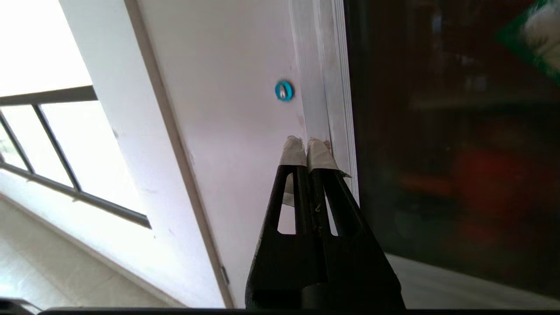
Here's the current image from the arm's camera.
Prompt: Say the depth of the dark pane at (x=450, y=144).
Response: It's roughly 33.2 centimetres from the lens.

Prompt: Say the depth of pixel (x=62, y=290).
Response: It's roughly 184.6 centimetres from the lens.

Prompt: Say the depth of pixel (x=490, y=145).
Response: It's roughly 31.1 centimetres from the lens.

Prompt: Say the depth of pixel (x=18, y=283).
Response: It's roughly 198.0 centimetres from the lens.

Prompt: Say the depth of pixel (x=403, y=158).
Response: It's roughly 36.3 centimetres from the lens.

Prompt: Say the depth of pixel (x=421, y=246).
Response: It's roughly 39.1 centimetres from the lens.

